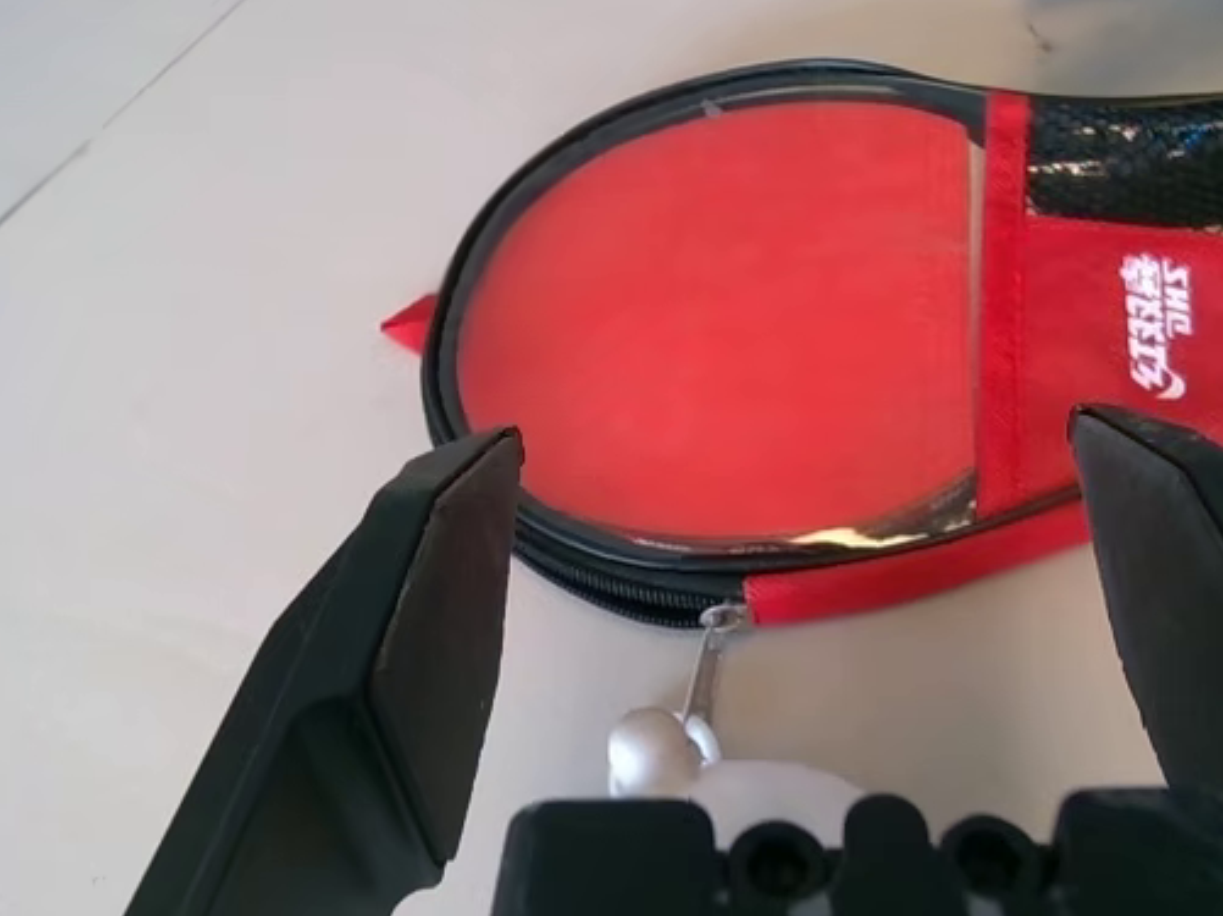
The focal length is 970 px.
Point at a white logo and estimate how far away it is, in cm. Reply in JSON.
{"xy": [1158, 291], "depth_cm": 23.9}
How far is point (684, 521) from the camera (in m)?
0.232
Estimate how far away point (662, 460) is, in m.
0.242
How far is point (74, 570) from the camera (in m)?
0.264
